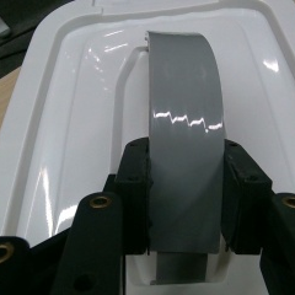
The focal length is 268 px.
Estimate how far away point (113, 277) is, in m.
0.048
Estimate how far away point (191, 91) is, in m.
0.101
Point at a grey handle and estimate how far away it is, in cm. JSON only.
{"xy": [183, 148], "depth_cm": 9.2}
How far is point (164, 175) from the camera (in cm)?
9.2
